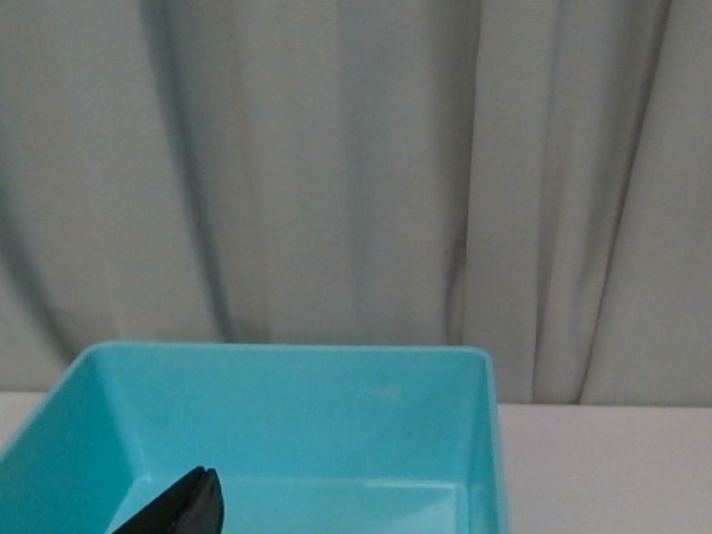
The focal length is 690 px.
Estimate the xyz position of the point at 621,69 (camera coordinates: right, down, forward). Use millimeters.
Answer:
(154, -114, 396)

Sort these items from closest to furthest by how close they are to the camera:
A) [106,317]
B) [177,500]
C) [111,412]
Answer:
[177,500] → [111,412] → [106,317]

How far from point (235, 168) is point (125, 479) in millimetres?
213

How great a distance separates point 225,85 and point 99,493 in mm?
257

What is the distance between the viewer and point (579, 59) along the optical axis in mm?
387

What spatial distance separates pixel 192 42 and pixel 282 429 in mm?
238

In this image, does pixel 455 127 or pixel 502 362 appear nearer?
pixel 455 127

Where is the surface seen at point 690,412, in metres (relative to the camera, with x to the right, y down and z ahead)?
(0.257, 0.111, 0.500)

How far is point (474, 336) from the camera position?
1.556ft

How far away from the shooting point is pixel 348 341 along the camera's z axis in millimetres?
487

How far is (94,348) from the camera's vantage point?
43.0 centimetres

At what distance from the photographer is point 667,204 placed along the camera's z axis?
0.410 metres

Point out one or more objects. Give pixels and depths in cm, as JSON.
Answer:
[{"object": "turquoise bin", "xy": [488, 420], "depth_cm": 35.7}]

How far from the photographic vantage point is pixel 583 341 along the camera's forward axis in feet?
1.565

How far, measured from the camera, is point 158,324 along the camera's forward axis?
1.616 feet

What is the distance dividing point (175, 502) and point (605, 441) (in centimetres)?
45.0

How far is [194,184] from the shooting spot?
1.472ft

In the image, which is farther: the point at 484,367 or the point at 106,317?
the point at 106,317
